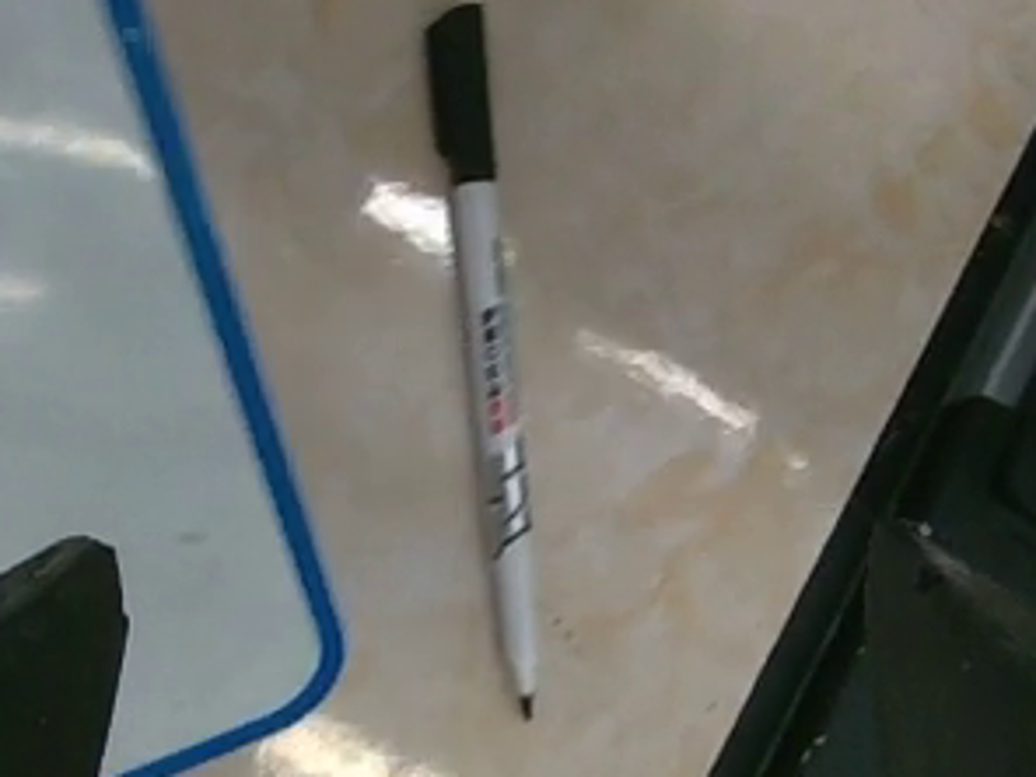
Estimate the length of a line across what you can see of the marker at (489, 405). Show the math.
Real size ≈ 16.6 cm
Edge pixels: (452, 10), (518, 700)
Size in pixels = √((518 - 452)² + (700 - 10)²) = 693 px
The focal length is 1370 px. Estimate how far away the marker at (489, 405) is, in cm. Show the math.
Distance from the camera = focal length · real size / size in pixels = 1370 · 16.6 / 693 = 32.8 cm
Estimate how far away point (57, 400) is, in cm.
23.4
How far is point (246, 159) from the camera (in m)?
0.32
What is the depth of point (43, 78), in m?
0.21
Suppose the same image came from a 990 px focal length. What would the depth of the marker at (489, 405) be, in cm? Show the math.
Distance from the camera = focal length · real size / size in pixels = 990 · 16.6 / 693 = 23.7 cm
